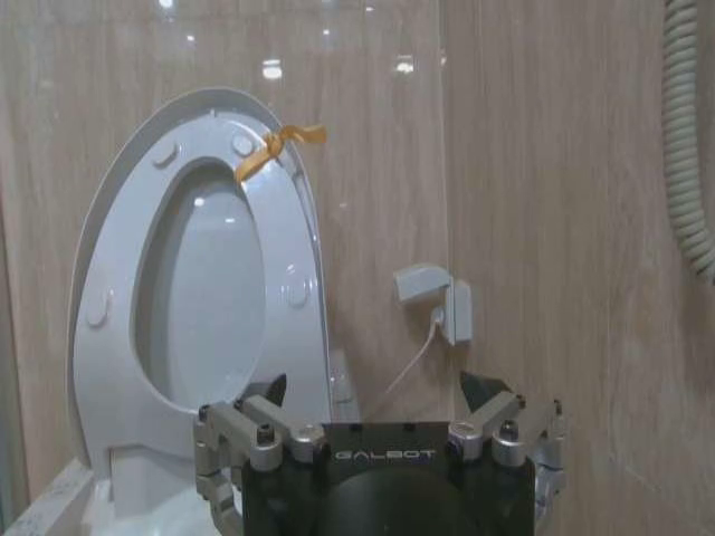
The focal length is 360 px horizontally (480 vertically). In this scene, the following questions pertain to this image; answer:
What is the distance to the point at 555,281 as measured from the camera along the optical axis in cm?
45.8

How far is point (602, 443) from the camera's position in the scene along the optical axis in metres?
0.380

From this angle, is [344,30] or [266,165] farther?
[344,30]

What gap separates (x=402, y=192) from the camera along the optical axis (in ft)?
2.772

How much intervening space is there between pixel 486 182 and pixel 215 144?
1.599 ft

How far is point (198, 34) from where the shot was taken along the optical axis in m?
0.843

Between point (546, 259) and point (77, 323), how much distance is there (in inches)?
26.55

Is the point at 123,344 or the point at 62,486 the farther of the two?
the point at 62,486

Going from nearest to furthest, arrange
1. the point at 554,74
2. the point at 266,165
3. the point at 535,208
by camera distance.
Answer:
1. the point at 554,74
2. the point at 535,208
3. the point at 266,165

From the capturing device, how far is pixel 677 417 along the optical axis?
28.7 centimetres

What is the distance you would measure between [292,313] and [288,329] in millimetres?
19

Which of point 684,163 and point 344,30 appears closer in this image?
point 684,163

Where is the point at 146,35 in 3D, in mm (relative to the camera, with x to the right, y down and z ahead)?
(-505, -418, 835)

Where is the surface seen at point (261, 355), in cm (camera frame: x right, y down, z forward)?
(-14.1, 8.9, 50.8)

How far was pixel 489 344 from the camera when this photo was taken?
2.273 ft

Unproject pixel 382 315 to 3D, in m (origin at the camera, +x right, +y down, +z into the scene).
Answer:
(0.049, 0.075, 0.831)

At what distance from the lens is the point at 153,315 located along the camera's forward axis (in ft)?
1.839

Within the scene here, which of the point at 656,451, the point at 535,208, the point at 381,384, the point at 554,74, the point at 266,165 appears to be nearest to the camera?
the point at 656,451

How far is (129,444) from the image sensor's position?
542 millimetres

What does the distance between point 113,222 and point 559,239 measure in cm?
65.2

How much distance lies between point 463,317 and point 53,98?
3.294 ft

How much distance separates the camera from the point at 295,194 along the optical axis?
563 millimetres

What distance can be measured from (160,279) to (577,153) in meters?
0.603
